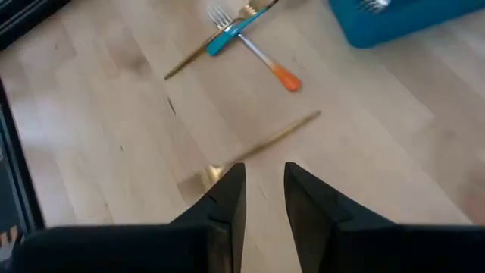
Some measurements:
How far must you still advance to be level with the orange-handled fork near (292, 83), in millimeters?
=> 210
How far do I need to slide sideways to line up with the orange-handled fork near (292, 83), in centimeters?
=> 5.1 right
